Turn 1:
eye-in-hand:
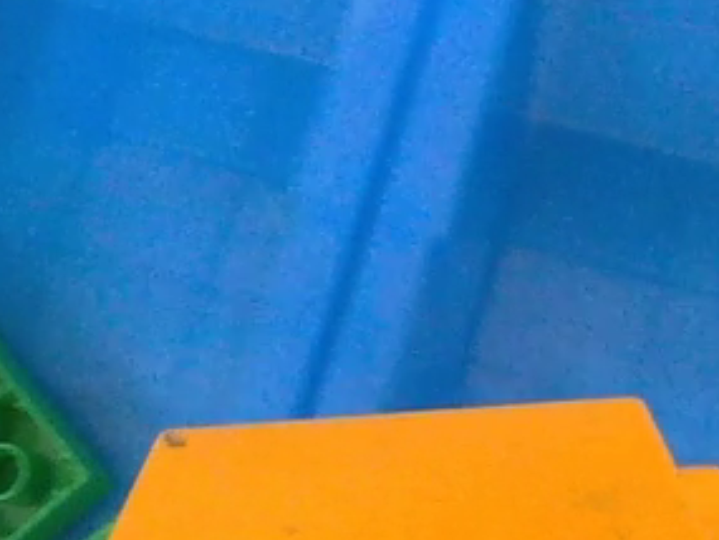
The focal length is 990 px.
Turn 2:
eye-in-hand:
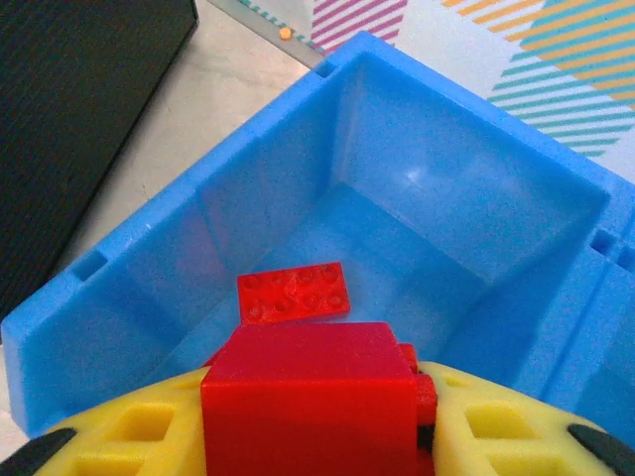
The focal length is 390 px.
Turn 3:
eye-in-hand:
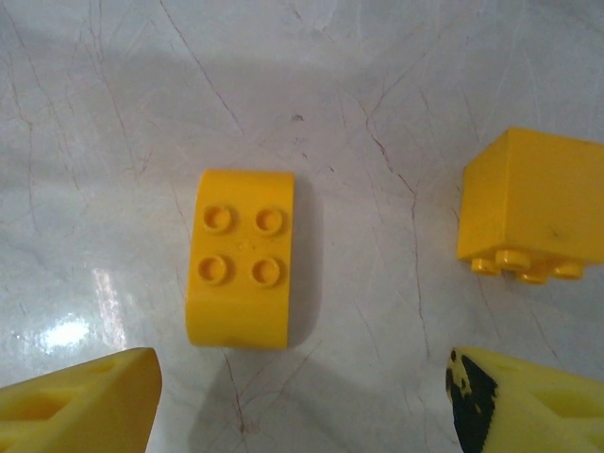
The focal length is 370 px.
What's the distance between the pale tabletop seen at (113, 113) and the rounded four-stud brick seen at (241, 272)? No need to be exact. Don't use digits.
nine centimetres

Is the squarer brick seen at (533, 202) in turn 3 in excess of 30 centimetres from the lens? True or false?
false

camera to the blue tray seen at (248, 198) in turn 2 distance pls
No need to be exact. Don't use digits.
nineteen centimetres

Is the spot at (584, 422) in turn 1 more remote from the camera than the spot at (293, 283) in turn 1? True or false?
false

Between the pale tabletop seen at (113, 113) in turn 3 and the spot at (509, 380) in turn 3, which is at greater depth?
the pale tabletop seen at (113, 113) in turn 3

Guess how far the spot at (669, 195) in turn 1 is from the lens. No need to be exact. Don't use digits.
twenty-five centimetres

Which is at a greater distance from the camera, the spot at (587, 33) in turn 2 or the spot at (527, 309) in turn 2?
the spot at (587, 33) in turn 2

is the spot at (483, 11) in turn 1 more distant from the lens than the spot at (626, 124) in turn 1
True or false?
false

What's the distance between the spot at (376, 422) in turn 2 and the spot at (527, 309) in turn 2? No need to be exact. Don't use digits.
twelve centimetres

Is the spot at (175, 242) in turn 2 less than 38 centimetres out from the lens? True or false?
true

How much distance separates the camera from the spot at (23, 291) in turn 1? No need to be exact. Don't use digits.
twenty-six centimetres

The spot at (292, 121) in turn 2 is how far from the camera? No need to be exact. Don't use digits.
eighteen centimetres

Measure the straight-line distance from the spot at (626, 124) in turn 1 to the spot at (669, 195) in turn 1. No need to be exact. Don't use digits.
two centimetres

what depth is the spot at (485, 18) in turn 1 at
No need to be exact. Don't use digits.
fifteen centimetres

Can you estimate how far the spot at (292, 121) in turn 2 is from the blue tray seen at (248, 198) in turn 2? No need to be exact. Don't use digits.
four centimetres

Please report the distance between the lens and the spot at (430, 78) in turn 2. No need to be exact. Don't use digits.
eighteen centimetres

